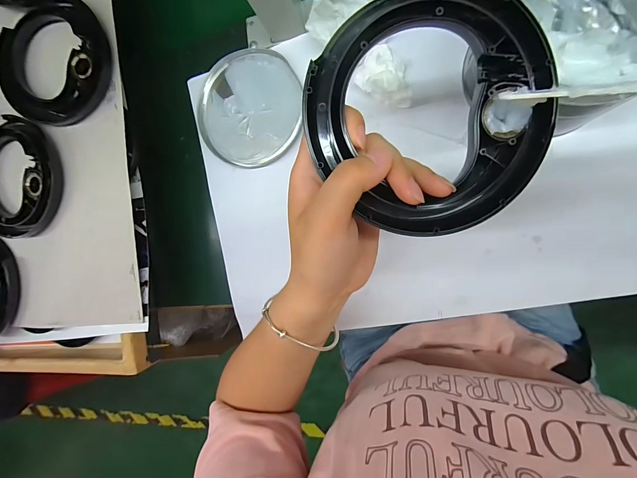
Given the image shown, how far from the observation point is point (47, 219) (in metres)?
0.334

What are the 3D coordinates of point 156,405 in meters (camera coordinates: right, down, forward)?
(-0.796, 0.812, 1.500)

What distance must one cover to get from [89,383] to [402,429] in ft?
5.550

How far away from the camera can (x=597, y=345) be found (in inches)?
37.12

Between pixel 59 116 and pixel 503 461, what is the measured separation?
50.4cm

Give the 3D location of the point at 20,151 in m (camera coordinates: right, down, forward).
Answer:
(-0.324, -0.096, 0.326)

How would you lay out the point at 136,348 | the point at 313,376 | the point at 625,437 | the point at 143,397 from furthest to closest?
the point at 143,397 > the point at 313,376 > the point at 136,348 > the point at 625,437

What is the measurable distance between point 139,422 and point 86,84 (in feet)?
4.964

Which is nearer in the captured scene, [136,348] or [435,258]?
[435,258]

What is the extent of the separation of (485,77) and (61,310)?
18.37 inches

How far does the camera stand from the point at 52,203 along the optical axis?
0.326 meters

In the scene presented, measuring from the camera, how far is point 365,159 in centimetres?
15.5

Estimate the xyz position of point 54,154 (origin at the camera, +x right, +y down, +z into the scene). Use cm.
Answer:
(-28.8, -9.3, 32.8)

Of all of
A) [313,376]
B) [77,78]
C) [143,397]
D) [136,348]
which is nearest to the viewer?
[77,78]

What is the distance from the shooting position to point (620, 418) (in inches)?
7.76

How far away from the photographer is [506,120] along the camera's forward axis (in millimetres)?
166

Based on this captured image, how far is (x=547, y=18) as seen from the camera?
0.882 feet

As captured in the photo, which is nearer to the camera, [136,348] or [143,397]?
[136,348]

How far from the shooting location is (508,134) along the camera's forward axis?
0.546 ft

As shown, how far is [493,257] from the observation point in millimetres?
300

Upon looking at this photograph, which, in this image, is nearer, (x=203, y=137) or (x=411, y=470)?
(x=411, y=470)

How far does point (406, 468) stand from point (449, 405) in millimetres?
54

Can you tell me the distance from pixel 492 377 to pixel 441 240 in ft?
0.433
